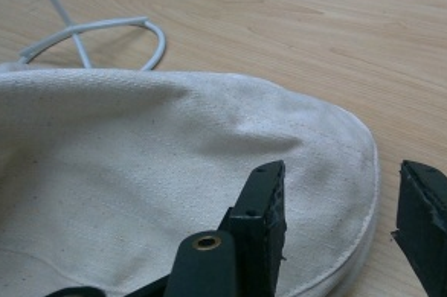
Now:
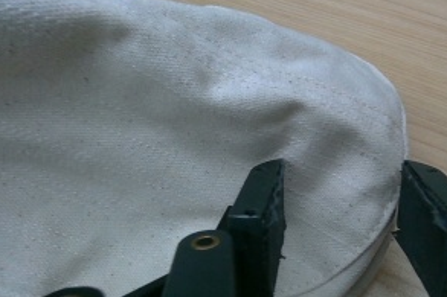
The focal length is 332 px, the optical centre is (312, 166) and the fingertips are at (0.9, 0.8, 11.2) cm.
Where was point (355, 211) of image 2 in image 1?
[342, 223]
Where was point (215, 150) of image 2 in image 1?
[234, 177]
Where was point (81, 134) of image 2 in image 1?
[138, 161]
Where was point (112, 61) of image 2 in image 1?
[173, 110]
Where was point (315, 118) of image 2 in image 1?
[308, 151]
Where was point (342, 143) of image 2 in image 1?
[330, 171]
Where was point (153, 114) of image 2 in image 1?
[192, 148]
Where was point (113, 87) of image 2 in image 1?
[169, 127]
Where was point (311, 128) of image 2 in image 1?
[307, 159]
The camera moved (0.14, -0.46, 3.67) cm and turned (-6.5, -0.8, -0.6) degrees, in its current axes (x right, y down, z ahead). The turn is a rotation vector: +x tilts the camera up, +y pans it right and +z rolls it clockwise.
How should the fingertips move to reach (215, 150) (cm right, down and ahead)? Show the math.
Match in image 1: (234, 177)
Lens distortion: small
Corrected for the turn = (234, 177) rotated by (6.5, 0.8, 0.6) degrees = (239, 139)
Shift in x = 239 - 215 = 24 px
Pixels from centre = 239 - 312 = -73 px
Depth = (focal length * move right - pixels from centre * move ahead) / shift = (332 * 0.14 - (-73) * 3.67) / 24 = (46.48 - (-267.91)) / 24 = 314.39 / 24 = 13.1 cm
Right of the camera = (x - centre x) * depth / focal length = (215 - 312) * 13.1 / 332 = -3.8 cm
Down from the camera = (y - centre y) * depth / focal length = (150 - 166) * 13.1 / 332 = -0.6 cm
From the fingertips = (right, down, depth) - fingertips = (-3.8, -0.6, 13.1) - (0.9, 0.8, 11.2) = (-4.7, -1.4, 1.9) cm
Would the fingertips close on that exact spot? no
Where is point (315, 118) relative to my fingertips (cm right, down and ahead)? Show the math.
Match in image 1: (308, 151)
Lens distortion: small
Corrected for the turn = (308, 151) rotated by (6.5, 0.8, 0.6) degrees = (313, 113)
Shift in y = 113 - 118 = -5 px, too small to triangulate
Depth by eye ~ 10.9 cm
Right of the camera = (x - centre x) * depth / focal length = (315 - 312) * 10.9 / 332 = 0.1 cm
Down from the camera = (y - centre y) * depth / focal length = (118 - 166) * 10.9 / 332 = -1.6 cm
From the fingertips = (right, down, depth) - fingertips = (0.1, -1.6, 10.9) - (0.9, 0.8, 11.2) = (-0.8, -2.4, -0.3) cm
Would the fingertips close on that exact spot? no
